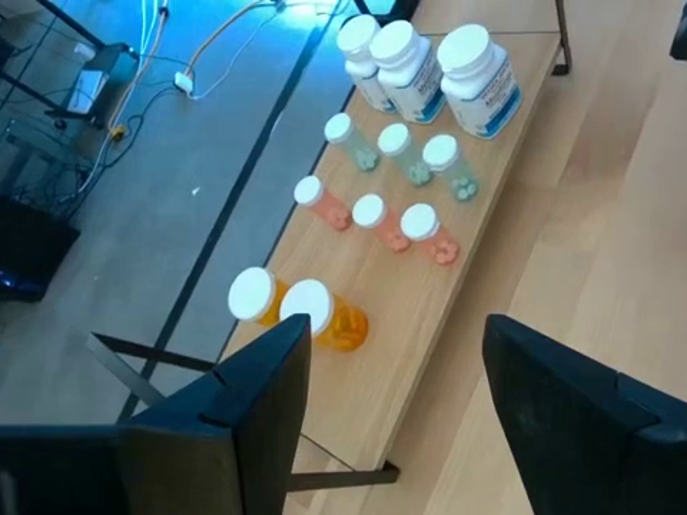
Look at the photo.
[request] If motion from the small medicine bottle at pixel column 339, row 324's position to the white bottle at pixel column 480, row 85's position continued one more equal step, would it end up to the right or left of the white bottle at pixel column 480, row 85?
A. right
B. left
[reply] A. right
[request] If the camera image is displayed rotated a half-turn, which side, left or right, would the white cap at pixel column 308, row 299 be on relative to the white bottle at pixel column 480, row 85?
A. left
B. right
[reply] B. right
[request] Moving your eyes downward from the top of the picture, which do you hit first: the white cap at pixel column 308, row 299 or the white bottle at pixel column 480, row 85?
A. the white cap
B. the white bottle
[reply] B. the white bottle
